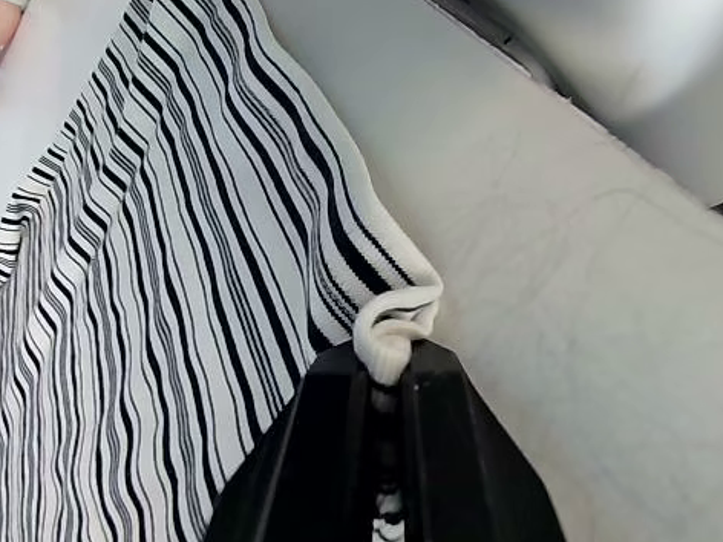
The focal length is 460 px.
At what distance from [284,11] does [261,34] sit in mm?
11

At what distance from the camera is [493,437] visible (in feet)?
0.200

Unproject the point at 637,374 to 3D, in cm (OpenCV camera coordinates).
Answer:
(4.7, 1.8, 7.5)

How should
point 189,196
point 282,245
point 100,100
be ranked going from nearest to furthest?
point 282,245, point 189,196, point 100,100

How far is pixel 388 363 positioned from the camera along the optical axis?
7.6 centimetres

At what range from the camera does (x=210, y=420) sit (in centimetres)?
14.9

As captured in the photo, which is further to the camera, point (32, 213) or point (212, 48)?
point (32, 213)

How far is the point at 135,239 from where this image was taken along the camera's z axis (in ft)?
0.729

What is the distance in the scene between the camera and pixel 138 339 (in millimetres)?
194

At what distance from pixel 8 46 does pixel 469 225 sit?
2.534 ft

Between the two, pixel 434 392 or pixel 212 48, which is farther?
pixel 212 48

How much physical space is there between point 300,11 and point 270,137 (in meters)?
0.050

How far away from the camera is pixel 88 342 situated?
23.0cm

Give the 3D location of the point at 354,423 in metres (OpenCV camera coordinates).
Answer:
(-0.001, 0.022, 0.065)

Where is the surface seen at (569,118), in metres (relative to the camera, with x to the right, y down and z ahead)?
(0.044, -0.032, 0.099)

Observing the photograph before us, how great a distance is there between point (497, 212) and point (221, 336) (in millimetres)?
99

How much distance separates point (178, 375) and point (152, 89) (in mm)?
148

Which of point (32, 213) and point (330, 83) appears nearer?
point (330, 83)

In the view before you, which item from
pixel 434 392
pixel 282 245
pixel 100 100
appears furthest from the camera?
pixel 100 100

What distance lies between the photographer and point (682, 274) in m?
0.076

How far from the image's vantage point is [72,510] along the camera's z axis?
201mm

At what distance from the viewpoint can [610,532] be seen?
68 millimetres

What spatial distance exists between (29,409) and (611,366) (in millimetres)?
311
